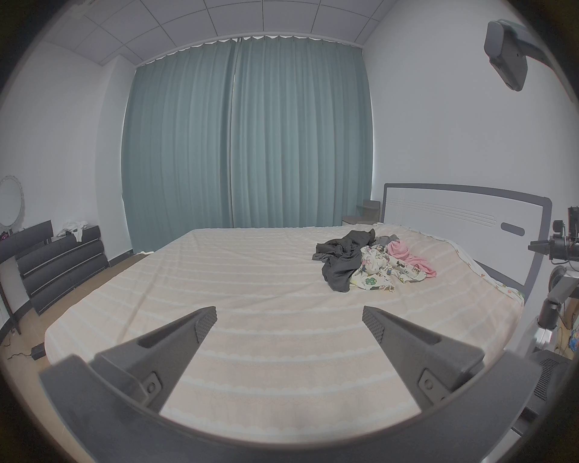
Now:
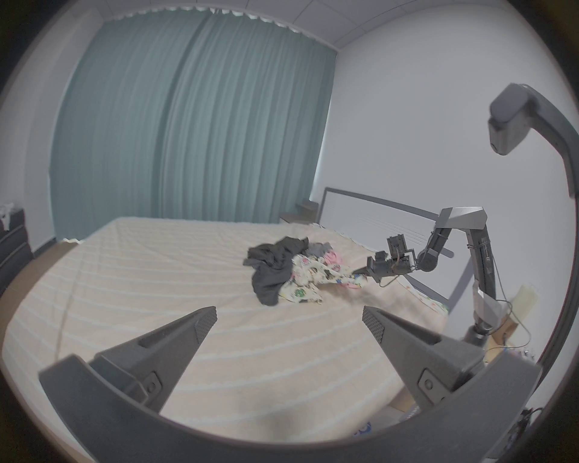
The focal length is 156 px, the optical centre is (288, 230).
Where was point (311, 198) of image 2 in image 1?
[372, 198]
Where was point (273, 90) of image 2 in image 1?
[315, 100]
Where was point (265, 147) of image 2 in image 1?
[319, 154]
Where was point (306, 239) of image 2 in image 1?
[372, 230]
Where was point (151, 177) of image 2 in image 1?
[220, 194]
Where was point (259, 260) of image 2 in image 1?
[328, 254]
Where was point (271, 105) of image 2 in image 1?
[316, 115]
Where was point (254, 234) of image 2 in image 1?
[320, 235]
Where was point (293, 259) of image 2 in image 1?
[362, 249]
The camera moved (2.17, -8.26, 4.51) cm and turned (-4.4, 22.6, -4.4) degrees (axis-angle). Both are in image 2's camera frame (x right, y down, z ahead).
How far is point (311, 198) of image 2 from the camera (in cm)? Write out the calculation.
In image 1: (372, 198)
Lens distortion: too large to triangulate
Depth ≈ 198.0 cm
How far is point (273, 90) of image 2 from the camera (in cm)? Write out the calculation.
In image 1: (315, 100)
Lens distortion: too large to triangulate
Depth ≈ 133.6 cm
